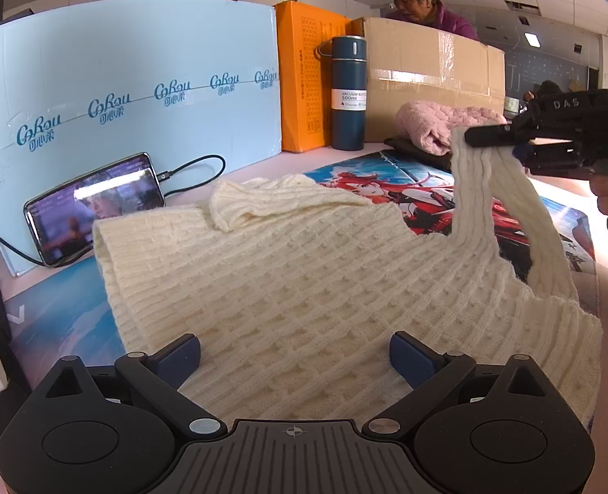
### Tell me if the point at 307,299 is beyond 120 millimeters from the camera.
yes

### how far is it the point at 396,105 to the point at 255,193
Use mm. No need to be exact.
~444 millimeters

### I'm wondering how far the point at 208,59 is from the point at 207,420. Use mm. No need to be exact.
~408 millimeters

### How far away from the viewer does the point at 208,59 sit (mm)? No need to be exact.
~331 millimeters

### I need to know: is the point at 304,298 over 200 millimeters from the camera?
no

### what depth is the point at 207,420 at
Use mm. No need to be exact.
~60 millimeters

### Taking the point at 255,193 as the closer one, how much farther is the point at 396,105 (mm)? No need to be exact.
~292 millimeters

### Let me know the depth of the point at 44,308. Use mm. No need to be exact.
~179 millimeters

